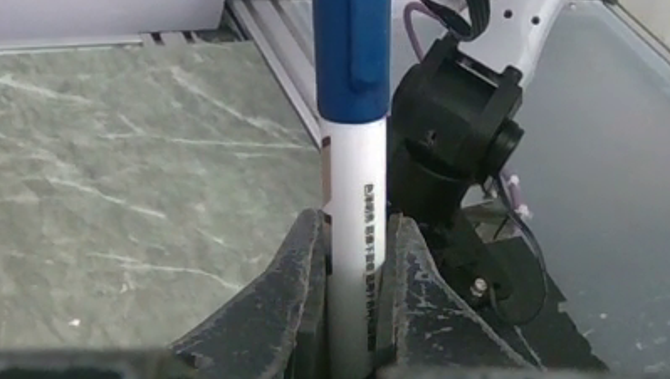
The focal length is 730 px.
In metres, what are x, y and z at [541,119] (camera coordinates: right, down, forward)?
(0.209, -0.070, 0.716)

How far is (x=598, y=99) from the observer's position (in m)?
0.77

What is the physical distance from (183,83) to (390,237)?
0.52 meters

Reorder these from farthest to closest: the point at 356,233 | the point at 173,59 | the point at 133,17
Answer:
the point at 133,17 → the point at 173,59 → the point at 356,233

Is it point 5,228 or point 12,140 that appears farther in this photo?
point 12,140

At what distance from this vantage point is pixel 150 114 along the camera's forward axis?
0.58 metres

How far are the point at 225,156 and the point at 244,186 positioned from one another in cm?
3.3

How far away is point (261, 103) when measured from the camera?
622 mm

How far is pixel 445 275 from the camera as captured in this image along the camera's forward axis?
530 millimetres

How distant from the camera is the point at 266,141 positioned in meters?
0.59

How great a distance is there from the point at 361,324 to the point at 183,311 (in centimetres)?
37.5

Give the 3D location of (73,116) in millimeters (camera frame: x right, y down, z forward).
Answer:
(-193, -55, 553)

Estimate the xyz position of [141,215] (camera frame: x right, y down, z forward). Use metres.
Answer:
(-0.130, 0.017, 0.508)

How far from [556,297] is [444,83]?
0.648 ft

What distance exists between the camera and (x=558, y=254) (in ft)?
1.92

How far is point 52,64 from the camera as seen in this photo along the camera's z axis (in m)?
0.59

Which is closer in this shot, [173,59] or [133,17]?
[173,59]

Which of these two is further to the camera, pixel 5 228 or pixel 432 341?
pixel 5 228

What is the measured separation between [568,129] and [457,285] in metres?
0.27

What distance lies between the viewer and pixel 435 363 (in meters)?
0.07

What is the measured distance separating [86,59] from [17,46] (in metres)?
0.05

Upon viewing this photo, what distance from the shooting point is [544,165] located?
2.186 ft

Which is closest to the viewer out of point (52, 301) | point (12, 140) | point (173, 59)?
point (52, 301)
